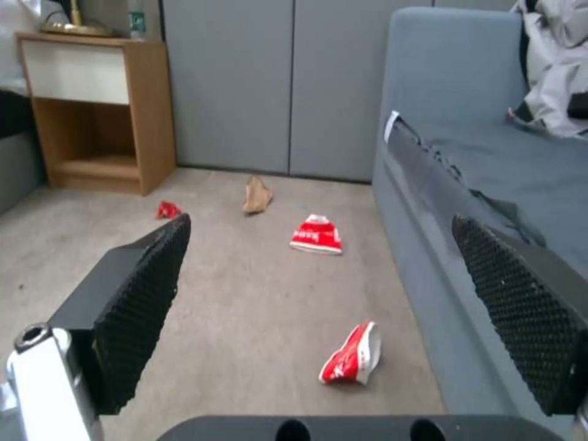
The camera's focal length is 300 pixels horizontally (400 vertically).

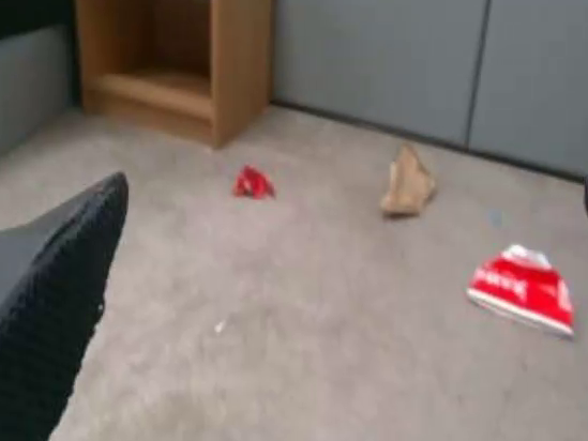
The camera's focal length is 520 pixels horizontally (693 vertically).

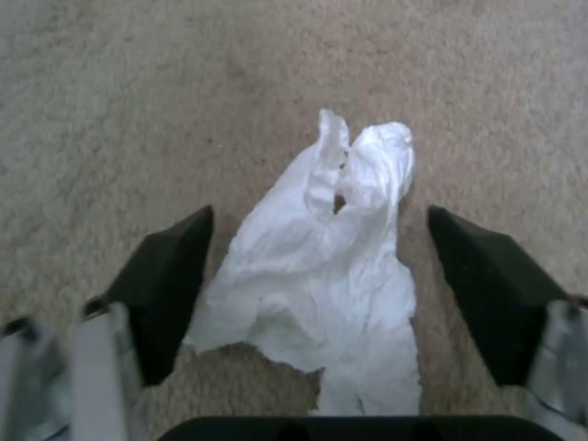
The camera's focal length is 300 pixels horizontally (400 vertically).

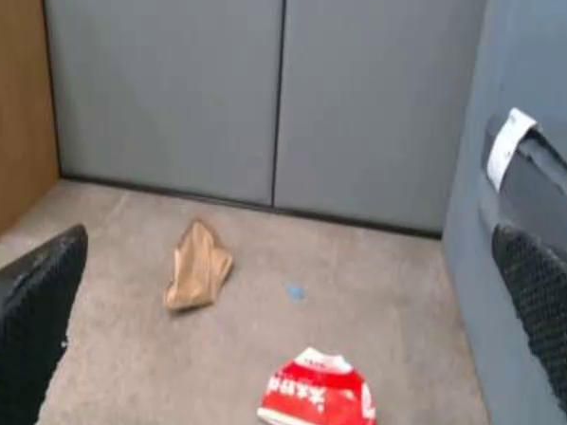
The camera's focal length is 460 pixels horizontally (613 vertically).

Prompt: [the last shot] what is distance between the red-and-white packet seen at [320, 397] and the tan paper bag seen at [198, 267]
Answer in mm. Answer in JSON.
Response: {"estimate_mm": 348}

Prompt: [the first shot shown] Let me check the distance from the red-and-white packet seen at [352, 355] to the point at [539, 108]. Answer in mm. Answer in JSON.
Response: {"estimate_mm": 945}

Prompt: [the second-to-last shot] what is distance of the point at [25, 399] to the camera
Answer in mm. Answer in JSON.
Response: {"estimate_mm": 67}

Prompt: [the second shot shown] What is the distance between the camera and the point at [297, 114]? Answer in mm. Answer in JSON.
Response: {"estimate_mm": 1512}

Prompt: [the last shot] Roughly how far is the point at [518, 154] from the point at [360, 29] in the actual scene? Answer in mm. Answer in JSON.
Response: {"estimate_mm": 466}

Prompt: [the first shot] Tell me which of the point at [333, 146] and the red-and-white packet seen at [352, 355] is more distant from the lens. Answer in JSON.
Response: {"estimate": "point at [333, 146]"}

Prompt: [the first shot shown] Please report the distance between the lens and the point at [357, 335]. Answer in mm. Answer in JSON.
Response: {"estimate_mm": 638}

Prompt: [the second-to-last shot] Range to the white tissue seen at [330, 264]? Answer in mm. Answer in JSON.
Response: {"estimate_mm": 107}

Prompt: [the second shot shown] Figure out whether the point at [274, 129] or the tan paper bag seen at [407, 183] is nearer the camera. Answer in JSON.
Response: {"estimate": "tan paper bag seen at [407, 183]"}

